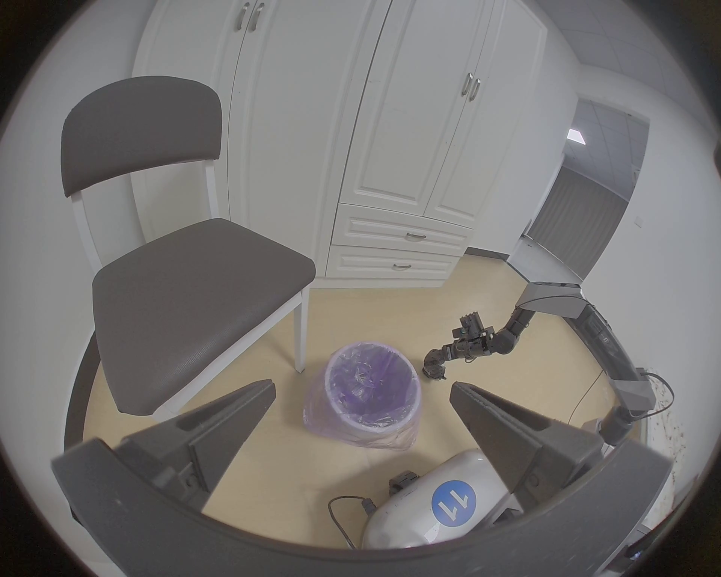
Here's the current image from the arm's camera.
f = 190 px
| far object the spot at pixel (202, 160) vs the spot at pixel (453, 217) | the spot at pixel (453, 217) |
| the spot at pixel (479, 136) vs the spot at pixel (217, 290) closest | the spot at pixel (217, 290) |
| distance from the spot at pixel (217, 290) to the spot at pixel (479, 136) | 105.7 cm |
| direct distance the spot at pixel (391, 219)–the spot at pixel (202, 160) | 70.5 cm |
